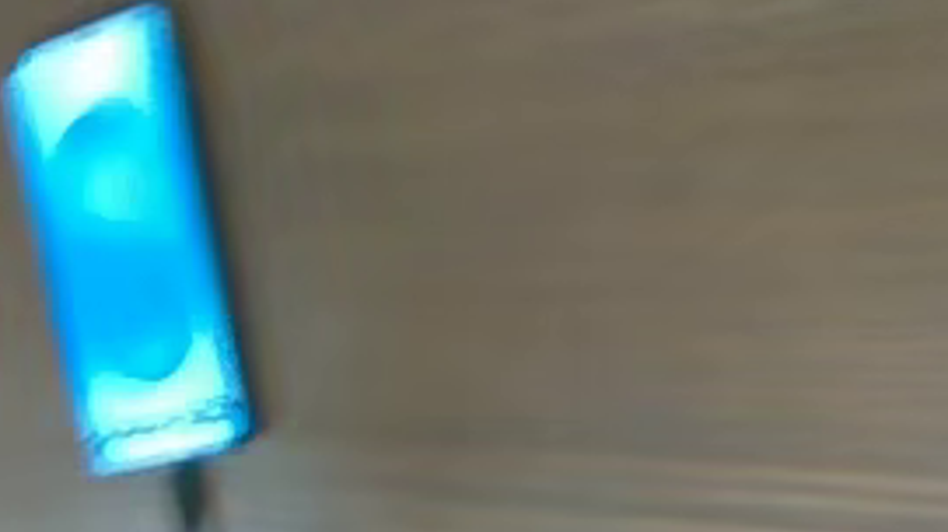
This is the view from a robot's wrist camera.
What's the real length of the phone near [92, 85], longest dimension (meters)?
Answer:
0.163 m
Say the depth of the phone near [92, 85]. [meters]
Answer:
0.412 m
